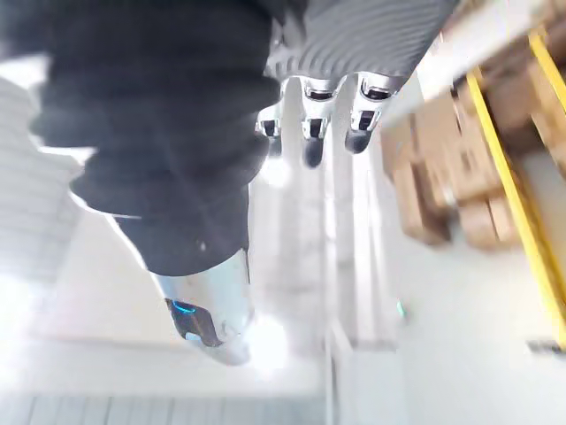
Which one is more in the foreground, the point at 174,148 or the point at 393,51? The point at 174,148.
Which one is more in the foreground, the point at 143,75 or the point at 348,29? The point at 143,75.
Give me the range from the camera to the point at 185,247. 7.1 centimetres.
Say the depth of the point at 219,216. 7.0 centimetres.
Estimate the camera's range to the point at 244,258. 8.5 centimetres.
